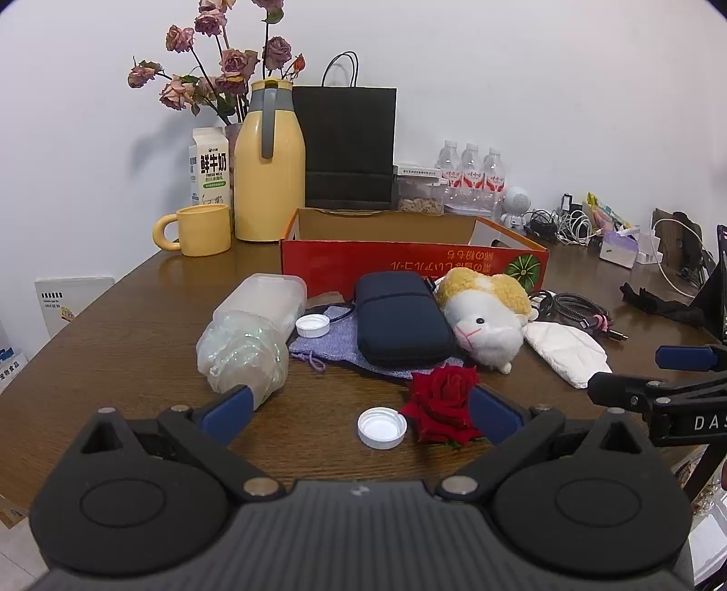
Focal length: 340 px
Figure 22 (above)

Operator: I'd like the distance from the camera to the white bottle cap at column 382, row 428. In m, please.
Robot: The white bottle cap at column 382, row 428 is at a depth of 0.197 metres.
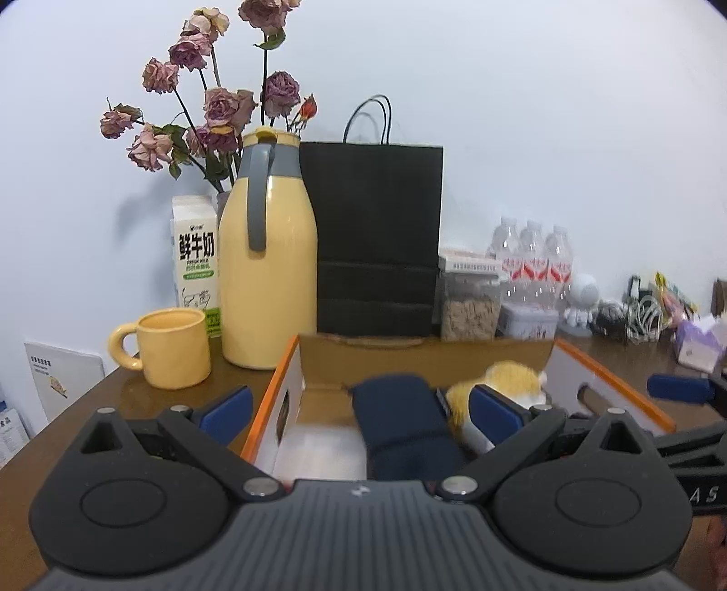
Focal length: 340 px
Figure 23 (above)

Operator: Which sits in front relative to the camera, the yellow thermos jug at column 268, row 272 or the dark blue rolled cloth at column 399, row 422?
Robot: In this photo, of the yellow thermos jug at column 268, row 272 and the dark blue rolled cloth at column 399, row 422, the one closer to the camera is the dark blue rolled cloth.
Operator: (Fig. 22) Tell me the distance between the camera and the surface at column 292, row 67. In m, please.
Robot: Measured from the camera, the surface at column 292, row 67 is 0.511 metres away.
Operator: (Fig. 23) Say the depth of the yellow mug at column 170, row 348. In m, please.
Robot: The picture puts the yellow mug at column 170, row 348 at a depth of 0.344 metres.
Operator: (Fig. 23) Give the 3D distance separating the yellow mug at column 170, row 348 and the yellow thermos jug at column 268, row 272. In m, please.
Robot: The actual distance between the yellow mug at column 170, row 348 and the yellow thermos jug at column 268, row 272 is close to 0.150 metres.
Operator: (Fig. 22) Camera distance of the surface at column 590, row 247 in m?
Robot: The z-distance from the camera to the surface at column 590, row 247 is 0.798 metres.
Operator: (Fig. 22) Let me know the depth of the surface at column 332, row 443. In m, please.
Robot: The surface at column 332, row 443 has a depth from the camera of 0.194 metres.
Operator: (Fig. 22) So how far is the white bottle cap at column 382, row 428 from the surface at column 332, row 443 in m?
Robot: The white bottle cap at column 382, row 428 and the surface at column 332, row 443 sit about 0.032 metres from each other.
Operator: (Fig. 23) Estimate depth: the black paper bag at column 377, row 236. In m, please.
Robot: The camera sees the black paper bag at column 377, row 236 at a depth of 0.537 metres.
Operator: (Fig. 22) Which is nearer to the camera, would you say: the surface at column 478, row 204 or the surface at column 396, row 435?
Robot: Comparing how far the surface at column 478, row 204 and the surface at column 396, row 435 are from the camera, the nearer is the surface at column 396, row 435.
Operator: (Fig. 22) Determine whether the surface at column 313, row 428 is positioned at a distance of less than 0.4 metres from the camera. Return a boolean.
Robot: True
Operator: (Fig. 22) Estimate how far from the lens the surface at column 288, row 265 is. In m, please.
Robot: The scene depth at the surface at column 288, row 265 is 0.348 metres.
